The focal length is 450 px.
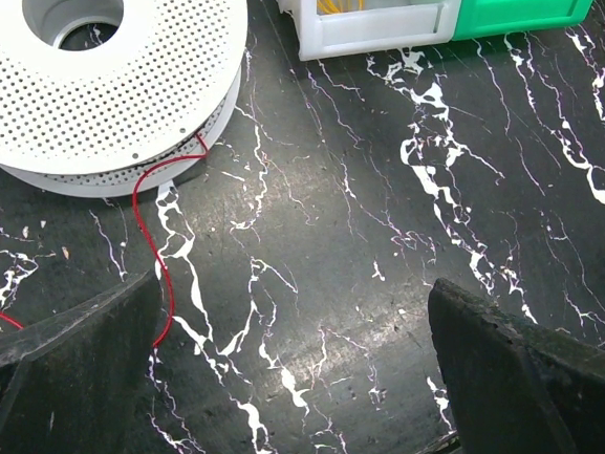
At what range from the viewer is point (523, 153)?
377 mm

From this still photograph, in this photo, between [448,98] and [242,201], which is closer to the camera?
[242,201]

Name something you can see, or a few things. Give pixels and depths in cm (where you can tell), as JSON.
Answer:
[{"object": "white perforated spool", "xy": [61, 68], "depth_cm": 25.0}, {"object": "red cable", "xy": [136, 211]}]

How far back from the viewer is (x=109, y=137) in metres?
0.250

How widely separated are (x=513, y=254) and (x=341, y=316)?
0.151 metres

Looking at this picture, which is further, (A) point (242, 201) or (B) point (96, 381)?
(A) point (242, 201)

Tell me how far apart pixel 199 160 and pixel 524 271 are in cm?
26.8

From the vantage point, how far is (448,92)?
1.218ft

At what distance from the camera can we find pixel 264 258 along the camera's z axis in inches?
12.77

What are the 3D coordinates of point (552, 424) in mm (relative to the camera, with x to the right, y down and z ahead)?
(43, 34, 77)

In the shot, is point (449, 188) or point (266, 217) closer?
point (266, 217)

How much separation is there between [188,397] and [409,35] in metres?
0.301

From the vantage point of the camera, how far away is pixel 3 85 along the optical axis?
0.798 feet

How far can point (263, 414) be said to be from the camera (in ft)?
1.018

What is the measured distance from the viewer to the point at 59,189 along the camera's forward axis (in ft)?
0.989

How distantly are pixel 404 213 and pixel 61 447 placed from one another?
0.970ft

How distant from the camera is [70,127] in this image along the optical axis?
0.814 ft

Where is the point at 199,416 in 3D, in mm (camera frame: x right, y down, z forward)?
(-69, 128, 302)
